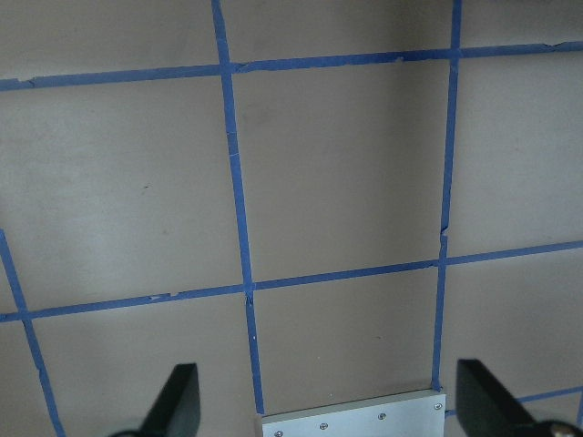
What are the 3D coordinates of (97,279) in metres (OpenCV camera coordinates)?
(-0.217, 0.070, 0.458)

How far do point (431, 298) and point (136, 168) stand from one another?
0.38 m

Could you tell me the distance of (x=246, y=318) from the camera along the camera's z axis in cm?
50.0

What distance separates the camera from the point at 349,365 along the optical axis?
54.5 cm

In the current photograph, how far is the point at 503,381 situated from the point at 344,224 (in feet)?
1.13

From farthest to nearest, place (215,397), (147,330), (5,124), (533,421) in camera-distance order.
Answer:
(215,397) > (147,330) > (5,124) > (533,421)

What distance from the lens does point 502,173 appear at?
489 mm

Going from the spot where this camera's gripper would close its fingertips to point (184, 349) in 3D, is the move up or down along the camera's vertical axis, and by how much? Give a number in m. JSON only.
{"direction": "down", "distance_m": 0.099}

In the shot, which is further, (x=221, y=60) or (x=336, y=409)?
(x=336, y=409)

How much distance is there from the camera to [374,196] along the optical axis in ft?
1.56

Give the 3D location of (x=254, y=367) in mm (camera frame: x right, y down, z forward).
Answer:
(-53, 189, 524)

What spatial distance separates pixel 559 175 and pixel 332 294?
1.006ft

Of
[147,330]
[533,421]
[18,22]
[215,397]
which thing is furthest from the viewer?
[215,397]

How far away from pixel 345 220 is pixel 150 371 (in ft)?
0.97

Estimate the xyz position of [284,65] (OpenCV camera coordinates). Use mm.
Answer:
(-12, -149, 416)

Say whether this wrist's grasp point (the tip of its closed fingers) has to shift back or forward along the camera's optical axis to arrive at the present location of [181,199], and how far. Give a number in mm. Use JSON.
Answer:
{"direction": "forward", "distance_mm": 284}

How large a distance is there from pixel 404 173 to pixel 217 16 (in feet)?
0.83

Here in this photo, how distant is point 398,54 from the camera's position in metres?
0.43

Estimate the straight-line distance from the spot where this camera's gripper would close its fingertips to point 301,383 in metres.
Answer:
0.41

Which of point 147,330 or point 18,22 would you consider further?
point 147,330

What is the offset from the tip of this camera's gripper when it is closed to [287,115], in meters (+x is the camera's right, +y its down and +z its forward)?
(-0.021, -0.163, 0.272)

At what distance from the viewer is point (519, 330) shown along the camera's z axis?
0.57 metres

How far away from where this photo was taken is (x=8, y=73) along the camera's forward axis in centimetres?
38.3

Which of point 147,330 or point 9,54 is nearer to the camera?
point 9,54

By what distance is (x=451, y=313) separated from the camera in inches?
21.36

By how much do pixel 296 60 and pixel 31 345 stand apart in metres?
0.43

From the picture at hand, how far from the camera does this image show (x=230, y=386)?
0.53 m
